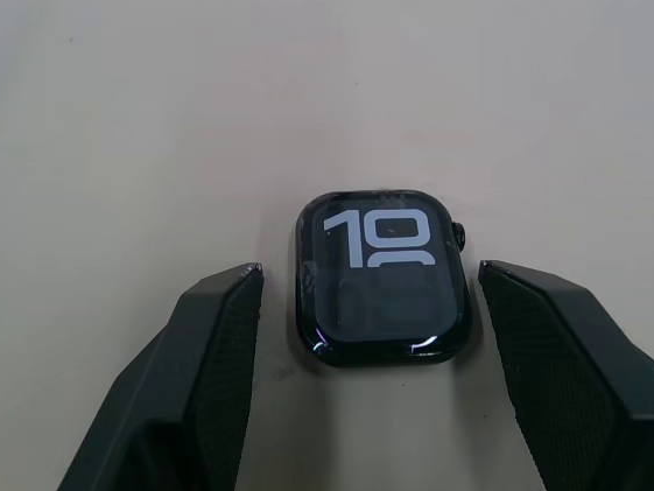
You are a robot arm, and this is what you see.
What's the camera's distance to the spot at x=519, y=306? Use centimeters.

It's 8.9 centimeters away.

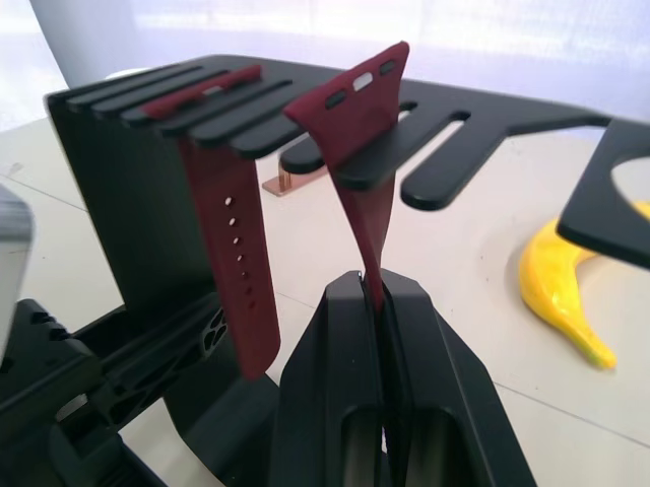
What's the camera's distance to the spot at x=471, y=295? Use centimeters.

It's 28.5 centimeters away.

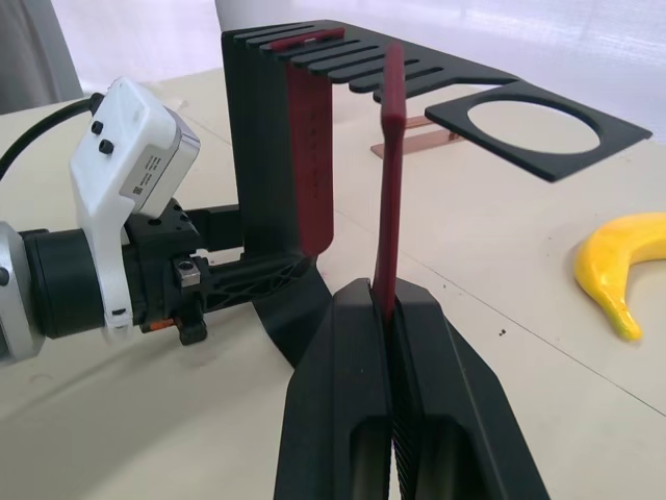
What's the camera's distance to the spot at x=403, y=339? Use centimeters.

It's 6.9 centimeters away.

